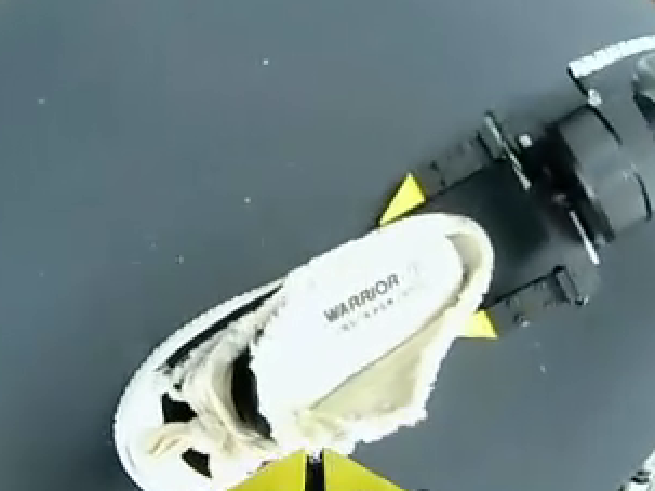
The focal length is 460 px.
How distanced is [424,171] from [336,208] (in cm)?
6.5

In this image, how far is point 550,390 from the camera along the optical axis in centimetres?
31.1

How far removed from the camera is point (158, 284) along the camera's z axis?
0.29 meters

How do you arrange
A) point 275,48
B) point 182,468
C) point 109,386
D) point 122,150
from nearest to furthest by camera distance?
point 182,468 < point 109,386 < point 122,150 < point 275,48

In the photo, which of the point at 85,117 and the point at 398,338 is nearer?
the point at 398,338

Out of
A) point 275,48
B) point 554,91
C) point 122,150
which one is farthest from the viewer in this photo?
point 554,91

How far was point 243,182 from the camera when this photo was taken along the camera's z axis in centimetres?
30.8

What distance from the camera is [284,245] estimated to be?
1.000ft

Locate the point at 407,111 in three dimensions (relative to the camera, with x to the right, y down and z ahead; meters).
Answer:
(0.060, -0.102, 0.333)

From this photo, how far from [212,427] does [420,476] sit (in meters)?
0.16

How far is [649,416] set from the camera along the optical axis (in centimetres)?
32.1

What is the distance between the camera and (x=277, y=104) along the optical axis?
1.054 feet

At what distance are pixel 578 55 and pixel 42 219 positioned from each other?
48.9 cm

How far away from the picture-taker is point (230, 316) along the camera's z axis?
0.919 ft

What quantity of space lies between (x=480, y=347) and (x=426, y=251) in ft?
0.28

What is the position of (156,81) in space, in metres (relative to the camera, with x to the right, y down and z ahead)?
(-0.127, -0.127, 0.314)

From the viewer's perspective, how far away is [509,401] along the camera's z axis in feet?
1.00

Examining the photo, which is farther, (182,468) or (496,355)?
(496,355)

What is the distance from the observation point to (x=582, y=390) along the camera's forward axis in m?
0.32

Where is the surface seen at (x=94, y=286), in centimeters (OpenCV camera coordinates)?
(-16.0, 2.6, 28.4)

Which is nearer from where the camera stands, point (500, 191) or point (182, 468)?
point (182, 468)

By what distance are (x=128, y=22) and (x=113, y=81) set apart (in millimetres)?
58

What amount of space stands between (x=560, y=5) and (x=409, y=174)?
0.912ft
